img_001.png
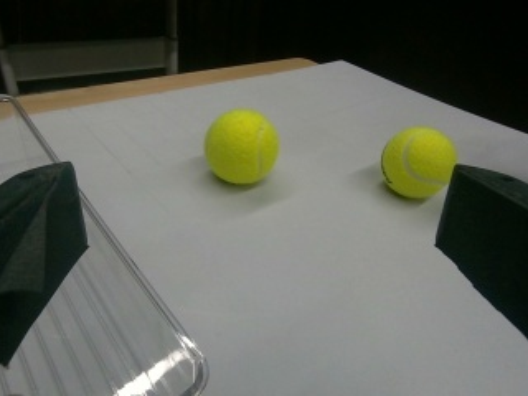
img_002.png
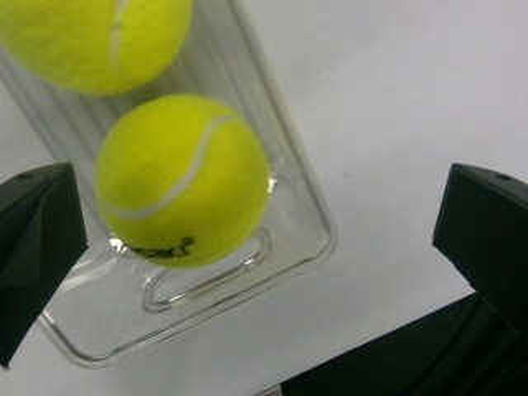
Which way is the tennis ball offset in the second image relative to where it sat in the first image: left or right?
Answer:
left
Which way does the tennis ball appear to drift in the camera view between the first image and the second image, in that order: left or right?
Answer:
left
